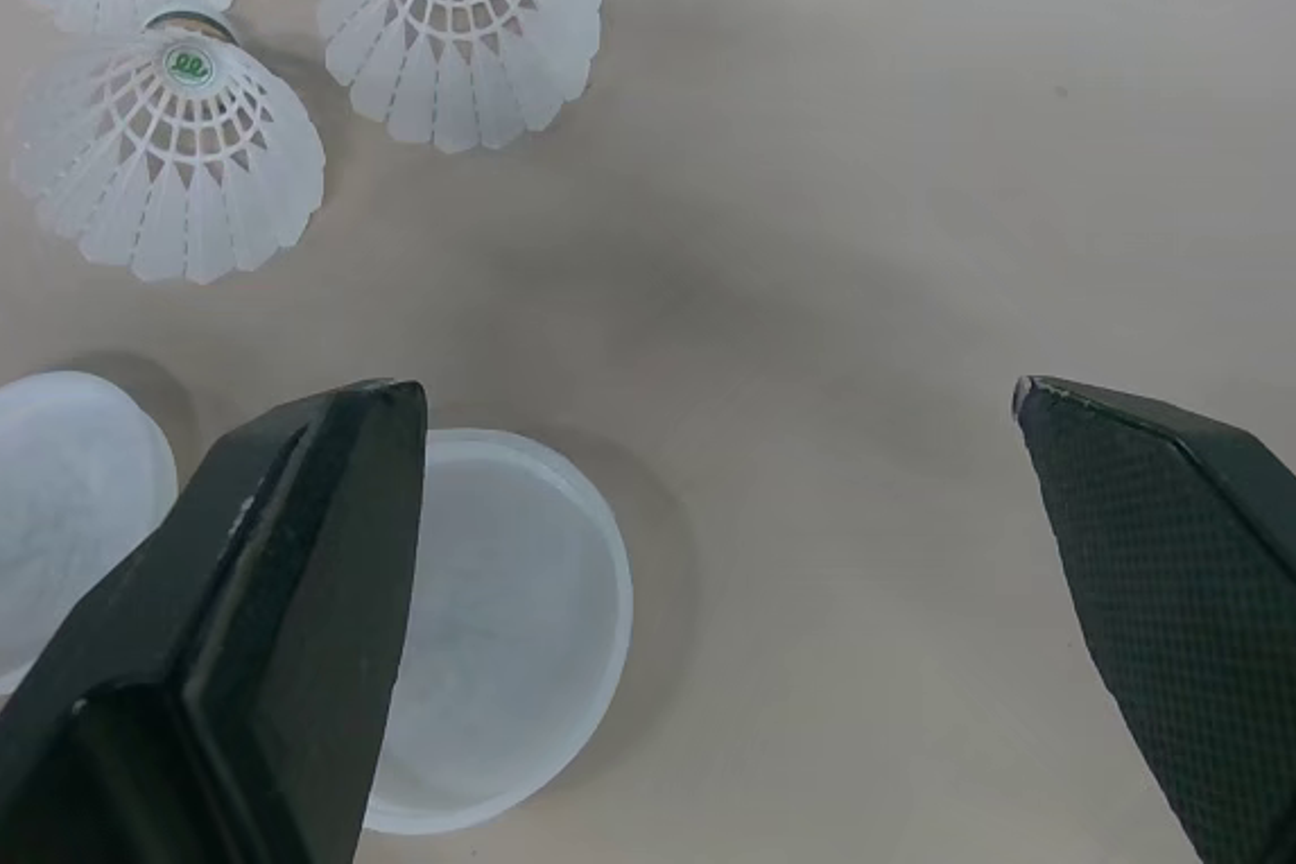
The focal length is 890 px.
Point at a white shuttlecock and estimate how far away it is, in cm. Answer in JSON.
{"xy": [460, 5], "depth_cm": 22.8}
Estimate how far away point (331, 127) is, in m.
0.219
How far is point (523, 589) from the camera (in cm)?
15.5
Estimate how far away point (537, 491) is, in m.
0.164
